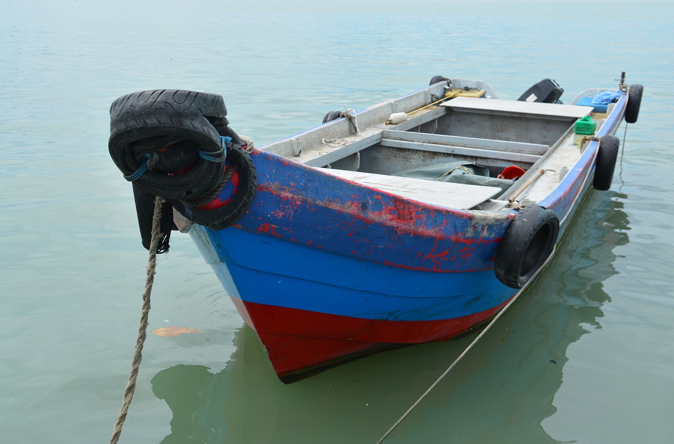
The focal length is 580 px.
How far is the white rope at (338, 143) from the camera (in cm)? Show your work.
Opposite edges: (321, 141), (354, 141)
Physical span ≈ 29.8 cm
Span in the image = 354 − 321 = 33 px
Depth = focal length × physical span / span in the image = 580 × 29.8 / 33 = 523.8 cm
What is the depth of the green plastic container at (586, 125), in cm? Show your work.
Opposite edges: (573, 125), (596, 125)
Physical span ≈ 20.6 cm
Span in the image = 596 − 573 = 23 px
Depth = focal length × physical span / span in the image = 580 × 20.6 / 23 = 519.5 cm
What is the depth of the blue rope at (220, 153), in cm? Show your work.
Opposite edges: (199, 156), (231, 137)
Physical span ≈ 13.8 cm
Span in the image = √((231 − 199)² + (156 − 137)²) = 37 px
Depth = focal length × physical span / span in the image = 580 × 13.8 / 37 = 216.3 cm
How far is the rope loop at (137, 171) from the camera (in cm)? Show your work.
Opposite edges: (150, 154), (126, 180)
Physical span ≈ 12.9 cm
Span in the image = √((150 − 126)² + (180 − 154)²) = 35 px
Depth = focal length × physical span / span in the image = 580 × 12.9 / 35 = 213.8 cm
